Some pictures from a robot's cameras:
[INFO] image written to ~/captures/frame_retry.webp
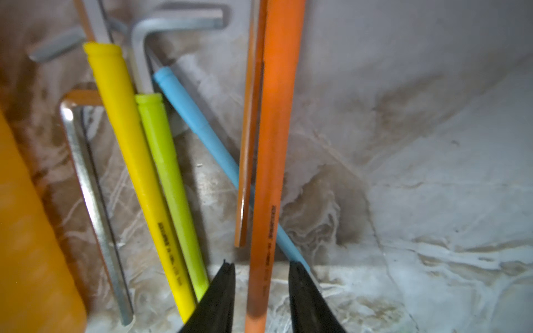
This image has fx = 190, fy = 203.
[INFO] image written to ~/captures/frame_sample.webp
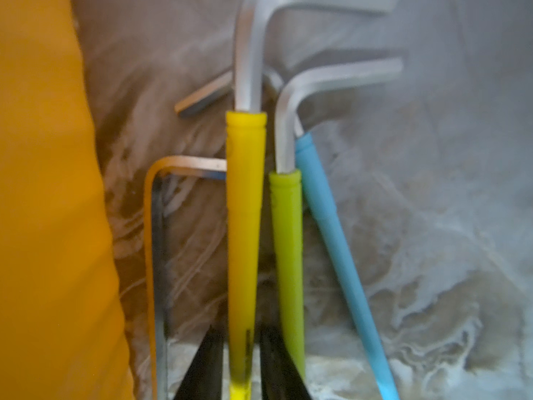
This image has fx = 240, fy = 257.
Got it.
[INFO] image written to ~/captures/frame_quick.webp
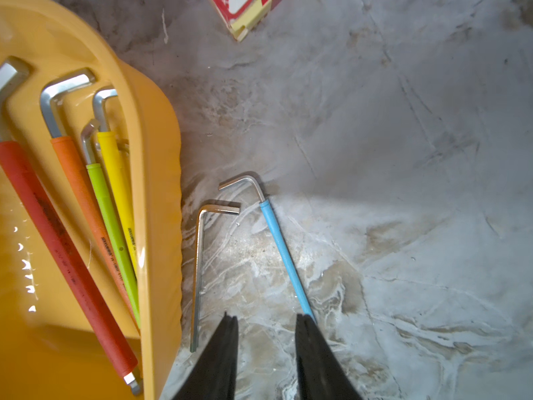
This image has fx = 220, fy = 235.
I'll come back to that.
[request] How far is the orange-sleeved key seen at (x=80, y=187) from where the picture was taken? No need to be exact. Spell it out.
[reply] sixteen centimetres
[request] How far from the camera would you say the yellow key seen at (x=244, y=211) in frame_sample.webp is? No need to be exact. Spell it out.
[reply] six centimetres
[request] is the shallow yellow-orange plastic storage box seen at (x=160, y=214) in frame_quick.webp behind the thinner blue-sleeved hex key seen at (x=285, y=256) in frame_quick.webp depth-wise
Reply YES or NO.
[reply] NO
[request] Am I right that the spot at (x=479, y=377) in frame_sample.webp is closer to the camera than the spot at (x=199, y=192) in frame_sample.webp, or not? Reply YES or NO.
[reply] NO
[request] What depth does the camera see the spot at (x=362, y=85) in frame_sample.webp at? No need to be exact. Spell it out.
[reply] seven centimetres
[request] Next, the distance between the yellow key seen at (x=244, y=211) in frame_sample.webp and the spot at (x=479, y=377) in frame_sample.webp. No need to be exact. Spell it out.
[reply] twelve centimetres
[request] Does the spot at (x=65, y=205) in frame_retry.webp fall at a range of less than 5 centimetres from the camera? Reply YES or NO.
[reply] NO
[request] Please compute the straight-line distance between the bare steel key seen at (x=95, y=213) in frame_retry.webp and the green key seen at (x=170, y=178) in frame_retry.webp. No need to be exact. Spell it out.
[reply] five centimetres
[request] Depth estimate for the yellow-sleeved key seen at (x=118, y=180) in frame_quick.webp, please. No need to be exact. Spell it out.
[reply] sixteen centimetres
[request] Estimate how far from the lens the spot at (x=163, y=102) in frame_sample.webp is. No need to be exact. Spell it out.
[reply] seven centimetres
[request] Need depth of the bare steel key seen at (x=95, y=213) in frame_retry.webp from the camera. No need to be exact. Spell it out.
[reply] nine centimetres
